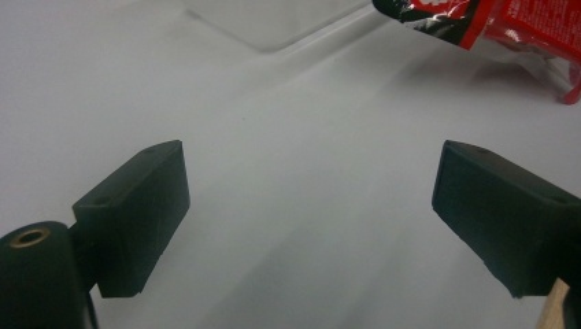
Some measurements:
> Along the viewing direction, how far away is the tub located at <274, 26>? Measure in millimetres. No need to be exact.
246
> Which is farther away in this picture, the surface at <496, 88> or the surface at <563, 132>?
surface at <496, 88>
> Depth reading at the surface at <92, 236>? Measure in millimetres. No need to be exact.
66
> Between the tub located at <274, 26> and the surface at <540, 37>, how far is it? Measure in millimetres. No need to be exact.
182
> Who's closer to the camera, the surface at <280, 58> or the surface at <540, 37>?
surface at <540, 37>
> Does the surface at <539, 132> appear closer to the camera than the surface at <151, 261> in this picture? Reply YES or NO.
NO
